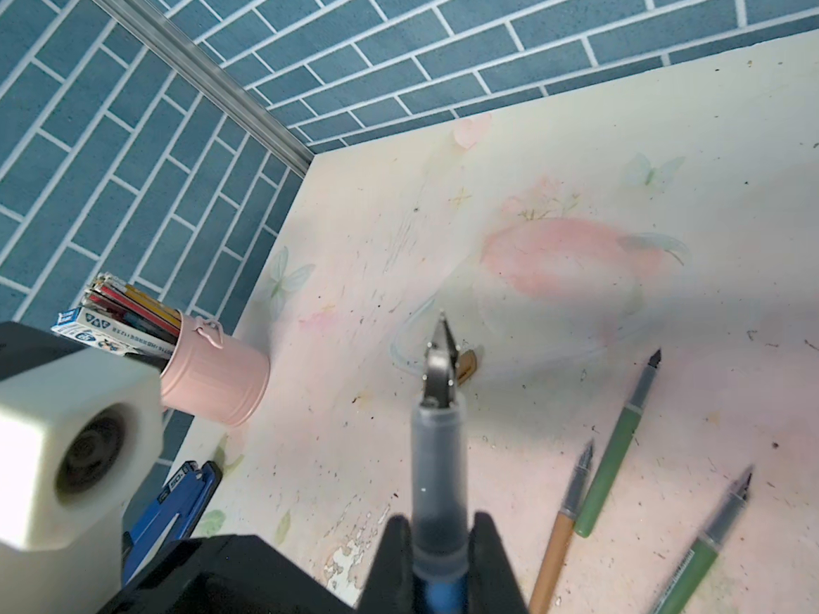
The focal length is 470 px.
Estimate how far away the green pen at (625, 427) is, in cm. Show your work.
Physical size ≈ 12.2 cm
Edges: (580, 535), (658, 350)
Size in the image = √((658 − 580)² + (535 − 350)²) = 201 px
Depth = focal length × physical size / size in the image = 470 × 12.2 / 201 = 28.5 cm
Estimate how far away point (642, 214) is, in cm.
38.1
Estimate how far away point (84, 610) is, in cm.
12.3
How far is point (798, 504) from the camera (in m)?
0.249
